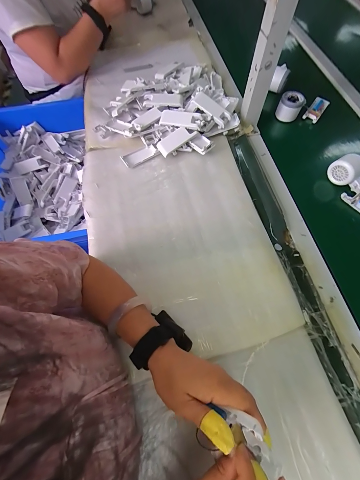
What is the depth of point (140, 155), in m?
0.514
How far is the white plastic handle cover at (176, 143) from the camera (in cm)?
52.0
